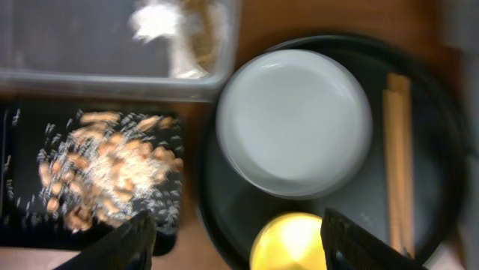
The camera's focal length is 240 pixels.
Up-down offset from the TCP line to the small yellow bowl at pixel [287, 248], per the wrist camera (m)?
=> 0.213 down
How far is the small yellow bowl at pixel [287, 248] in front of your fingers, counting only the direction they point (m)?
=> 0.160
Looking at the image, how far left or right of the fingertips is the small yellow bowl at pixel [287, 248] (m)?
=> 0.065 right
